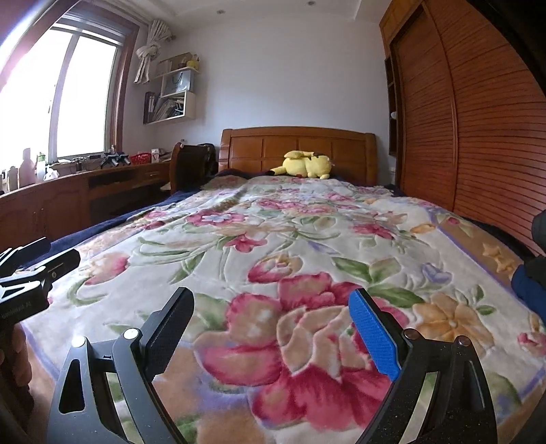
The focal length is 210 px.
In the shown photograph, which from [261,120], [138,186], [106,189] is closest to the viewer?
[106,189]

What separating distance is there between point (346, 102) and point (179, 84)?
1613 mm

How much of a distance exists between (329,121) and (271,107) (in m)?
0.542

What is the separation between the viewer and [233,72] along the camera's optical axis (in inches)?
64.19

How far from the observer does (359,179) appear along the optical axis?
1.681 meters

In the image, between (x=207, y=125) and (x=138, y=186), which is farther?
(x=207, y=125)

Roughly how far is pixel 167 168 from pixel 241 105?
0.903m

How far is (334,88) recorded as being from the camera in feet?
5.105

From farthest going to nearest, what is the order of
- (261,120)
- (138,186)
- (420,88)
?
(261,120) → (138,186) → (420,88)

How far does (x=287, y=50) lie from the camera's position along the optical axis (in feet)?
4.870

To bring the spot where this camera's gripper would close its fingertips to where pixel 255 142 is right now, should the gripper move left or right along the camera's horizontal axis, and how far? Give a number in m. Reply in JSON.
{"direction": "left", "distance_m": 0.140}

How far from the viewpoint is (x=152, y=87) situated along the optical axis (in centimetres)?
159.8

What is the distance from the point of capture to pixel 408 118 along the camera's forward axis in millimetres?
1101

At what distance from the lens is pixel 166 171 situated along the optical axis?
166.3cm

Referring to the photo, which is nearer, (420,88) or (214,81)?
(420,88)

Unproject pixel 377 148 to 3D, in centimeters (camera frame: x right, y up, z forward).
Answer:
(98.1, 75.5, 166.1)

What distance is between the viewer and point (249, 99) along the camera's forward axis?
1708mm

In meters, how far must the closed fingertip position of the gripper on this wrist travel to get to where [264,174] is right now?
1.528

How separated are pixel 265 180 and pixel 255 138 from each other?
0.552 m

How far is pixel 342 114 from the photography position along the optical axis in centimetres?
162.7

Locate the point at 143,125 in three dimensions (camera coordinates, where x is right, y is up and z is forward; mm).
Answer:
(-1322, 1089, 1698)

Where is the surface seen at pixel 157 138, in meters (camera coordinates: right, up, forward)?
(-1.261, 1.019, 1.943)

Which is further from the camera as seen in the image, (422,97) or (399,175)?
(399,175)

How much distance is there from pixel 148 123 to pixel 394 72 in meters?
2.313

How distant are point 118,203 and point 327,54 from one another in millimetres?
2245

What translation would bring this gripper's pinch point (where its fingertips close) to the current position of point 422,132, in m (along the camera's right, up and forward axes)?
(0.935, 0.643, 0.825)
